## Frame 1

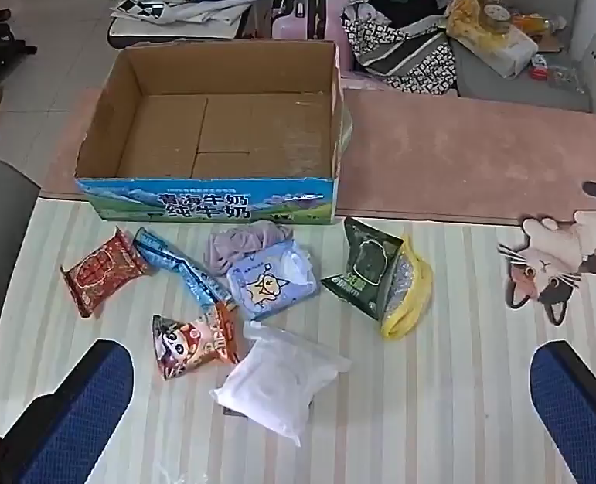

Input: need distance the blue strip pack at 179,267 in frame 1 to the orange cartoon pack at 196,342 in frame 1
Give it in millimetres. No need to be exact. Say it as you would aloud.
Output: One hundred eight millimetres.
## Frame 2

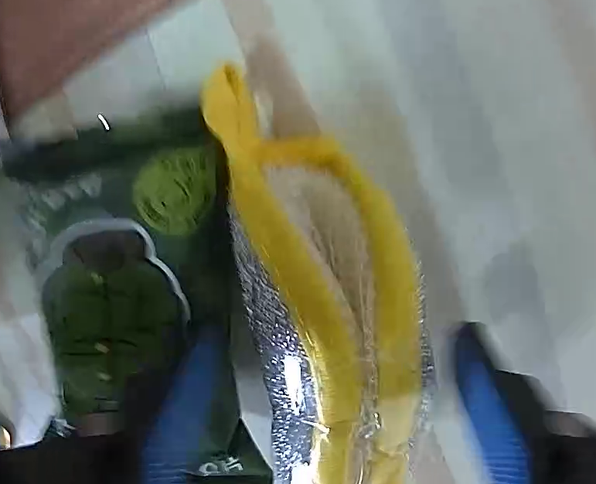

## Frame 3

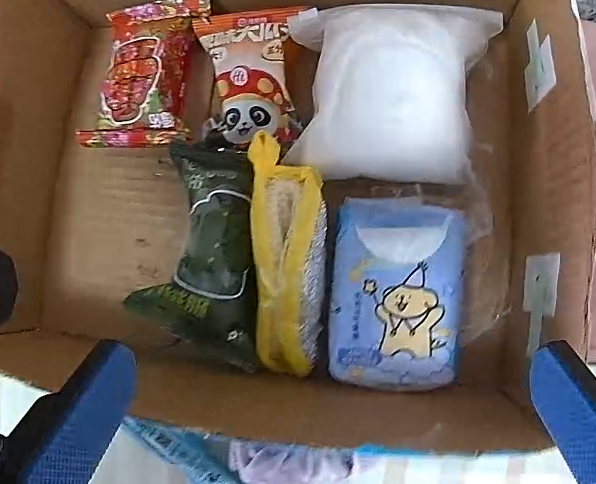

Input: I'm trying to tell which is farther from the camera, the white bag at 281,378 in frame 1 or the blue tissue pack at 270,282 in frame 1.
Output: The blue tissue pack.
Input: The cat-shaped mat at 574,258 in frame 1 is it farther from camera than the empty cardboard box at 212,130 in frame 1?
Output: No.
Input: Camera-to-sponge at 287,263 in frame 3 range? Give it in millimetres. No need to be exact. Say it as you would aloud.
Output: Two hundred thirty-six millimetres.
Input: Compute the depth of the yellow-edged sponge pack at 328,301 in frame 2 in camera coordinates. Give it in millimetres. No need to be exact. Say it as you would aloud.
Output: Ninety-six millimetres.
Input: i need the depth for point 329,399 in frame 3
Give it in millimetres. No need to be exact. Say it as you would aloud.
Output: Two hundred thirty-four millimetres.
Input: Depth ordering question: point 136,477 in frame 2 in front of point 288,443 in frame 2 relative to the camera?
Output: Yes.
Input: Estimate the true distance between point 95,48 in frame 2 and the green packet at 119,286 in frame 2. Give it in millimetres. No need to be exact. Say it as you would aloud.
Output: Eighty-nine millimetres.
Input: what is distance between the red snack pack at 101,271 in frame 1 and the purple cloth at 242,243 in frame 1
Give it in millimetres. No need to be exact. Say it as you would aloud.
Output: One hundred ninety-one millimetres.
